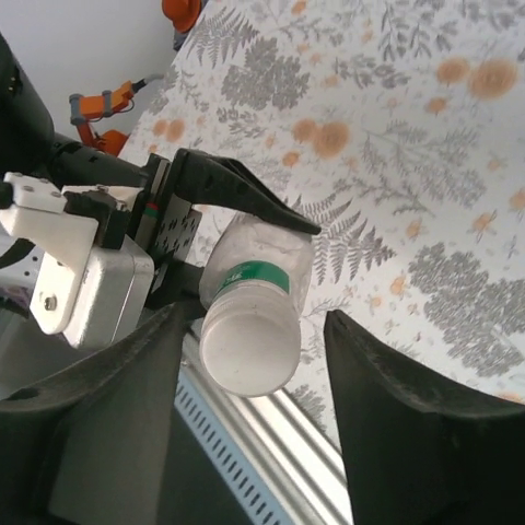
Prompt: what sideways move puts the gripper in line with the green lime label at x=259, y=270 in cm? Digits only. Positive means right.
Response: +0.2

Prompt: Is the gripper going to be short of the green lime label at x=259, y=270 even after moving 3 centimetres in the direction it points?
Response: yes

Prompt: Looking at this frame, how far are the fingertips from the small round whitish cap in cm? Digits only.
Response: 1.8

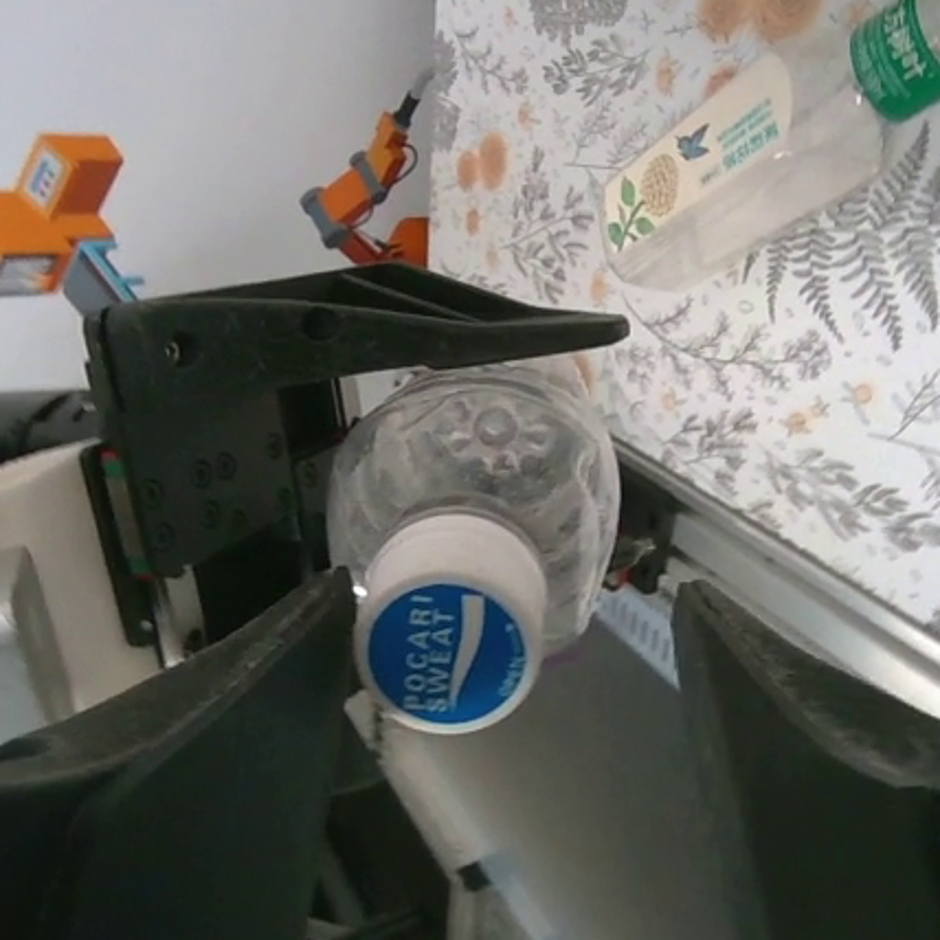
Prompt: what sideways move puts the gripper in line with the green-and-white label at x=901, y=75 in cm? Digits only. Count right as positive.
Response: +13.8

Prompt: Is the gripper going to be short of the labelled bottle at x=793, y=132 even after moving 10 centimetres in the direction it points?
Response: yes

